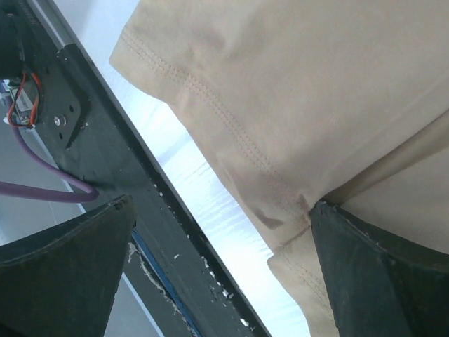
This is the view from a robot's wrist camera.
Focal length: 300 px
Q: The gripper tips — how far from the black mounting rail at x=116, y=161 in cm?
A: 13.4
